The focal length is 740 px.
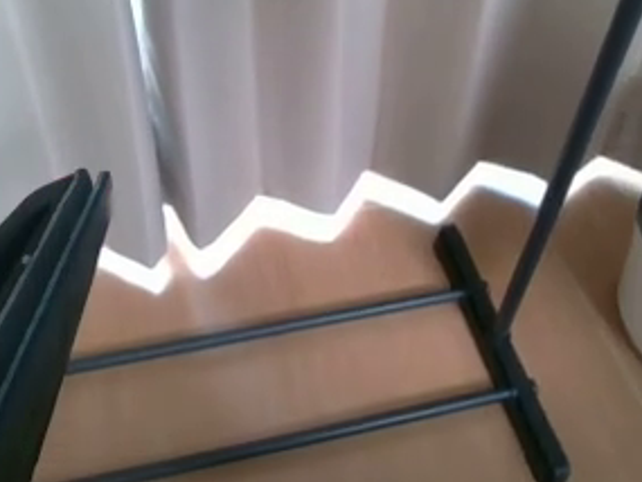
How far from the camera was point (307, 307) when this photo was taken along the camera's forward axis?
3.558 feet

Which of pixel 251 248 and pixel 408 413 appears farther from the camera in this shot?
pixel 251 248

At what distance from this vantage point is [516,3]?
3.136ft

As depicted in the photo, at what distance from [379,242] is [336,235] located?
0.225 feet

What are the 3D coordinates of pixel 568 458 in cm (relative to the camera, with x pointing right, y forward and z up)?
(31.8, 95.1, -27.8)

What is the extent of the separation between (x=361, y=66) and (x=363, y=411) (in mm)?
455

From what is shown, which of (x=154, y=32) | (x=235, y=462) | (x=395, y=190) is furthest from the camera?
(x=395, y=190)

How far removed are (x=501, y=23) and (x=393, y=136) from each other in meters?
0.25

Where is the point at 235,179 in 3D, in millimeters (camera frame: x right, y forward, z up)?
(-121, 1055, 89)

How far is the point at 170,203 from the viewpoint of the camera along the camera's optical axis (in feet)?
3.44

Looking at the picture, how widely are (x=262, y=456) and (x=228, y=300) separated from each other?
243mm

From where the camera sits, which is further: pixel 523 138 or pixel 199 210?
pixel 523 138

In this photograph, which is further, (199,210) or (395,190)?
(395,190)

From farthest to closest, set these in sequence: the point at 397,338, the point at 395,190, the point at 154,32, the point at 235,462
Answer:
the point at 395,190 > the point at 397,338 > the point at 235,462 > the point at 154,32

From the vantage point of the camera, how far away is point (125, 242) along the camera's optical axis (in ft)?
3.45

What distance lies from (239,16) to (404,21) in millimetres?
229

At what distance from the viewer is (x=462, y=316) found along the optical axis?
3.545 feet

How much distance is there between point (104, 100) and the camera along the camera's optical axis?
0.86 metres

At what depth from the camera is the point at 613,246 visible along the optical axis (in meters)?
1.19

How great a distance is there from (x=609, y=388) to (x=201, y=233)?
61.0 centimetres

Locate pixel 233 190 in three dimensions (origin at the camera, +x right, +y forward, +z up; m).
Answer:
(-0.126, 1.072, 0.074)

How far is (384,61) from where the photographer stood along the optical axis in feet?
3.32

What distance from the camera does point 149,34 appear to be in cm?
82.0
